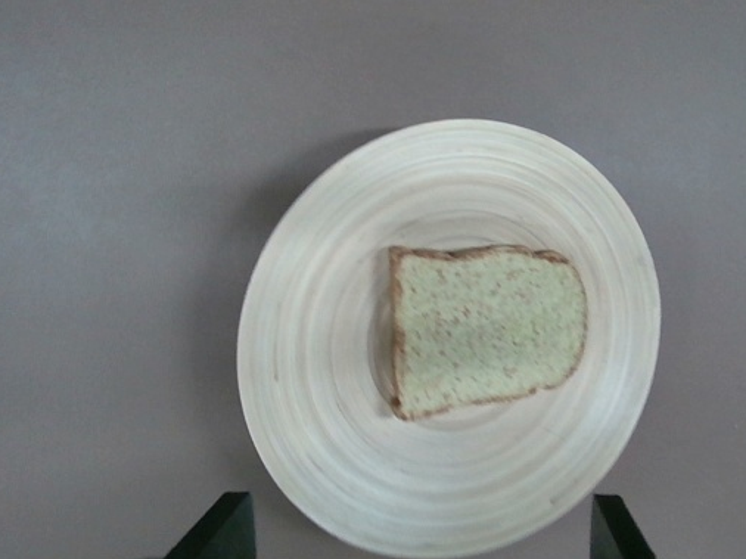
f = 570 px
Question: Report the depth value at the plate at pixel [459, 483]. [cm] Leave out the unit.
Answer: 42.2

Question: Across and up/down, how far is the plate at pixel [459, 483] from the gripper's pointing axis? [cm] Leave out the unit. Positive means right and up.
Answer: [1.0, -8.7]

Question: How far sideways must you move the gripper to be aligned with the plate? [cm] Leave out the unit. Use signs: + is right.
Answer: 1.0

